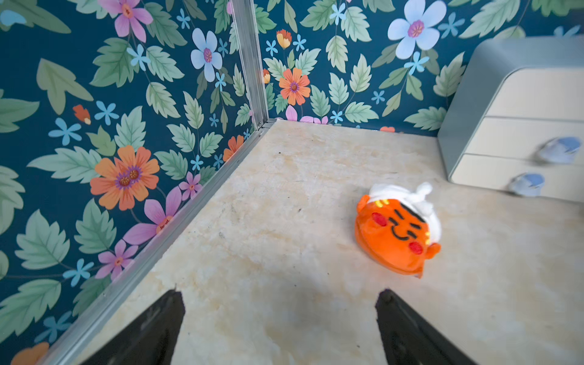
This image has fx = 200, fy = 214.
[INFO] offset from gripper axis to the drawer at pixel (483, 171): right: 30.4 centimeters; down: 3.5 centimeters
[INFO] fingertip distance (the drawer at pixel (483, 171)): 37.6 centimeters
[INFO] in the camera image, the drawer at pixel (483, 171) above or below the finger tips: above
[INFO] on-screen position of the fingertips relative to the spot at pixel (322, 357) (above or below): above
